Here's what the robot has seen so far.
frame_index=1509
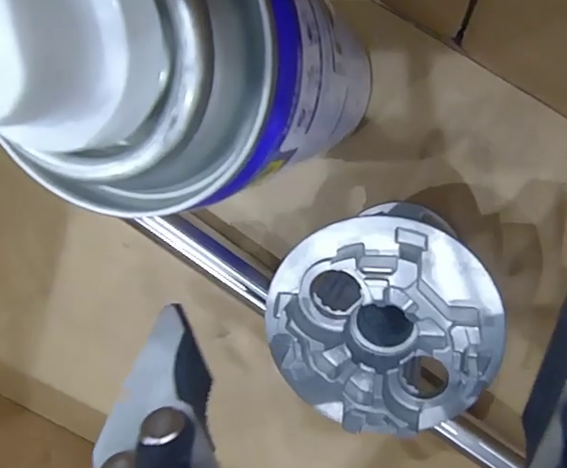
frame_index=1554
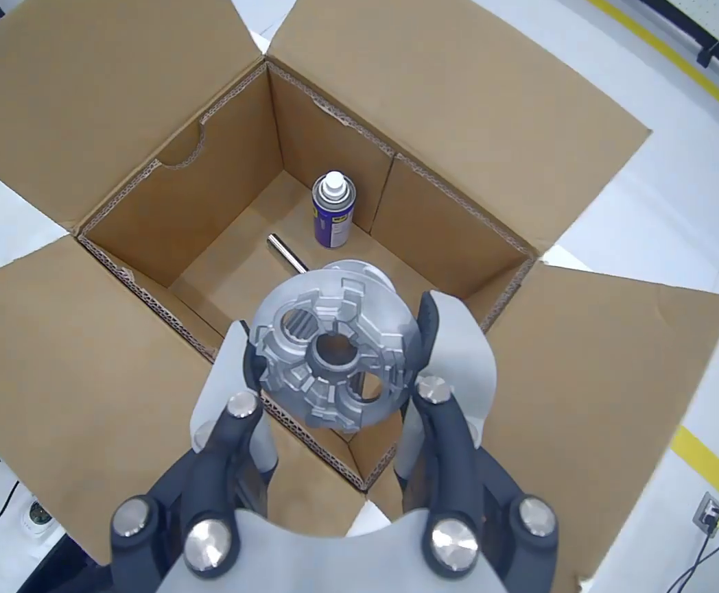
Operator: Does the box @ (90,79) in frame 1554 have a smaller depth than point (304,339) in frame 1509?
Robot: No
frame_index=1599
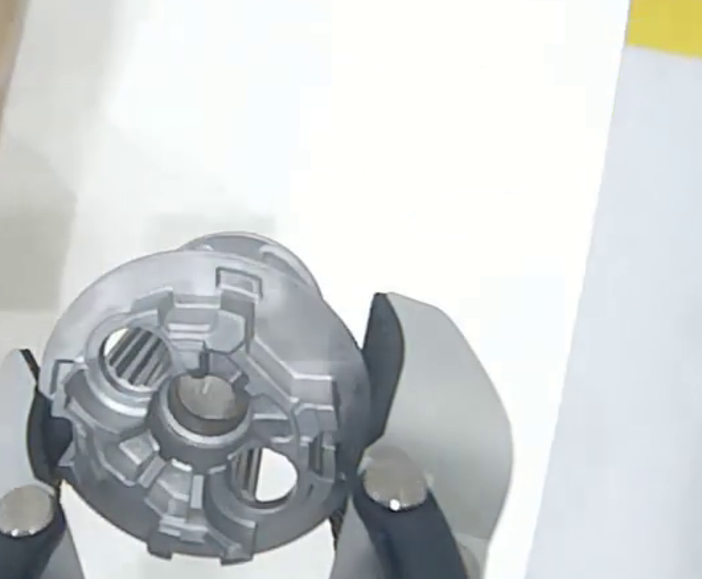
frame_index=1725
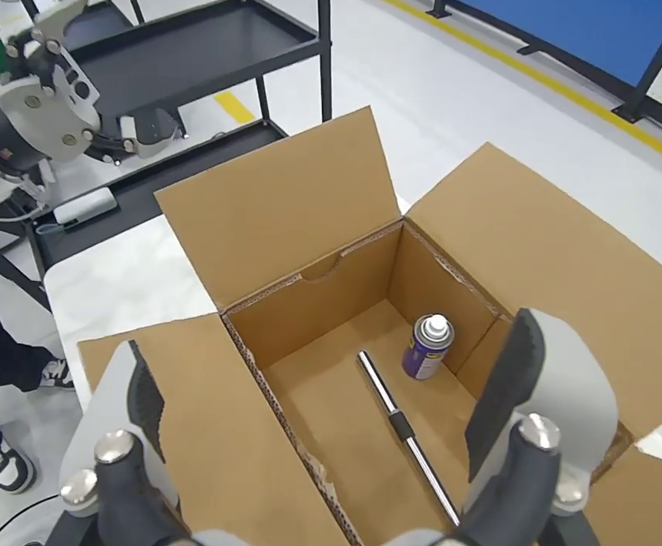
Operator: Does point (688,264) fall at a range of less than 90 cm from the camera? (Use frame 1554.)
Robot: No
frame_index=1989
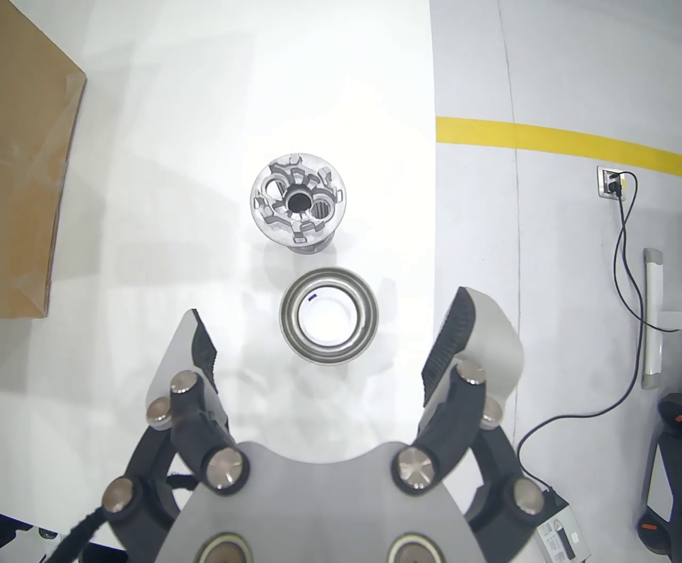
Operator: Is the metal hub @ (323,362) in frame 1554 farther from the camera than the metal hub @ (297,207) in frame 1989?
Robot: No
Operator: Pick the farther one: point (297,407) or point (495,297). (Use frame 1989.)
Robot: Point (495,297)
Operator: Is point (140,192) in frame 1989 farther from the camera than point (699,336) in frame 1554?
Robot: Yes
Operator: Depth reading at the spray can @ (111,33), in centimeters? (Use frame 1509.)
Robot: 5 cm
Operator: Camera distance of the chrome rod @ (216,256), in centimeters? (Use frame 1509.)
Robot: 17 cm
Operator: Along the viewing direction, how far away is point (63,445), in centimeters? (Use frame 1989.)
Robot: 21 cm
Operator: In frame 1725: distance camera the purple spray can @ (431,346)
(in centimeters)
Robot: 40 cm
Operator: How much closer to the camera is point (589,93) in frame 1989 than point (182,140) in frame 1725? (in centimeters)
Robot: 94 cm
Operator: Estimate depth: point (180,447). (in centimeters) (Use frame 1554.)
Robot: 20 cm
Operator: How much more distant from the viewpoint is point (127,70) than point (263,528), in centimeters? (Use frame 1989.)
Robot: 18 cm
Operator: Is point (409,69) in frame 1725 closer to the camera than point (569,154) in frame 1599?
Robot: No
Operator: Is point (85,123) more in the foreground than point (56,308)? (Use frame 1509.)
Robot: Yes
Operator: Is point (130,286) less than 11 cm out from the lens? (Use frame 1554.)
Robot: No
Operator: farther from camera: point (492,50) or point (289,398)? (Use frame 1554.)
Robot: Point (492,50)
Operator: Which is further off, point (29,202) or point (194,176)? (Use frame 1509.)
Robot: Point (29,202)
